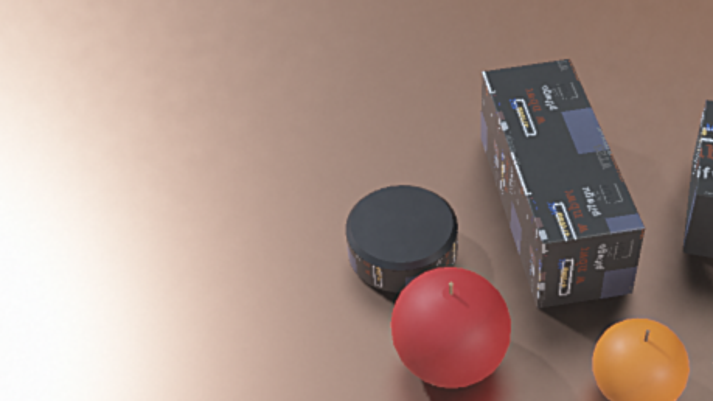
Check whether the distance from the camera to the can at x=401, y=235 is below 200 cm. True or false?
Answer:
true
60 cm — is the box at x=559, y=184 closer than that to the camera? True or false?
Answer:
false
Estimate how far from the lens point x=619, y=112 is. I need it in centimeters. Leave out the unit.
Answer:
96.0
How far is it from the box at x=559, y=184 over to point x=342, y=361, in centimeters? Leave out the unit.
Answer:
20.1
